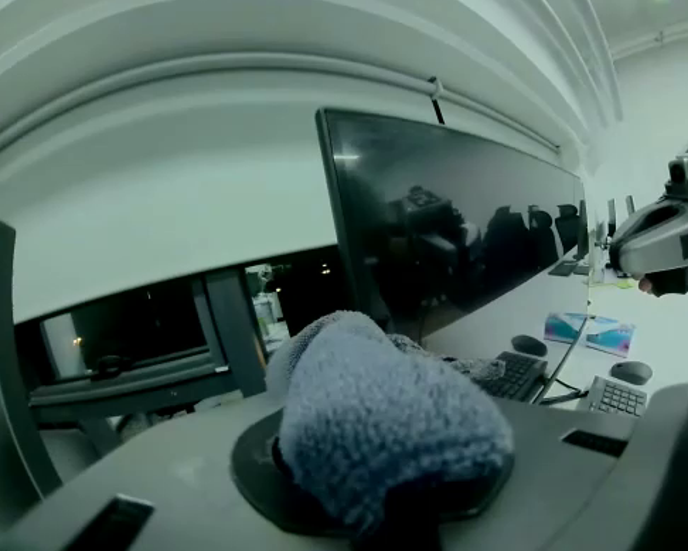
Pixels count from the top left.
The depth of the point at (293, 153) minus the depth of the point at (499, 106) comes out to -29.9 cm.
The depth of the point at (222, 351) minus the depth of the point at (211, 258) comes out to 6.6 cm.
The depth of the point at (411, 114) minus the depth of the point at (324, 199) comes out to 10.9 cm.
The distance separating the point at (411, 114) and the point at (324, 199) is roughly 49.7 cm.
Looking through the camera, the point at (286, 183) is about 49.4 cm away.
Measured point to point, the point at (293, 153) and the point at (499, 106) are 116.9 cm apart.
